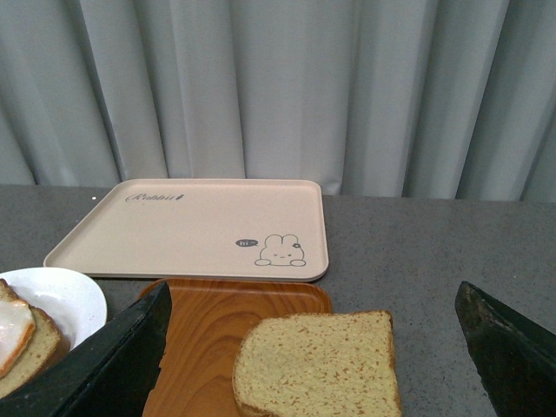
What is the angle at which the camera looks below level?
31 degrees.
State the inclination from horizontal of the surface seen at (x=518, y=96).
86 degrees.
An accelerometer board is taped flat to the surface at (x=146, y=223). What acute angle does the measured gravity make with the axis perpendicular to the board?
2 degrees.
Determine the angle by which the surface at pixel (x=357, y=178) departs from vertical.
1 degree.
